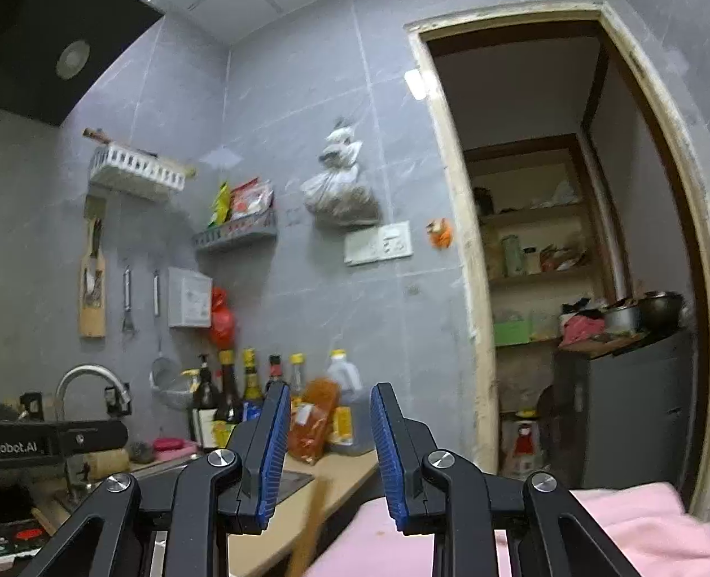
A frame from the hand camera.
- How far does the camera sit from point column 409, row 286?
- Roughly 83.1 centimeters.
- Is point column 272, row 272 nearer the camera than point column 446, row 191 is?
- No
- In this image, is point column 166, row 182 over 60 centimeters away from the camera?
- Yes
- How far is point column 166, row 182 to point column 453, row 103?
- About 163.7 centimeters, straight-line.
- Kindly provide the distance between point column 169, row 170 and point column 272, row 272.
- 41.8 centimeters
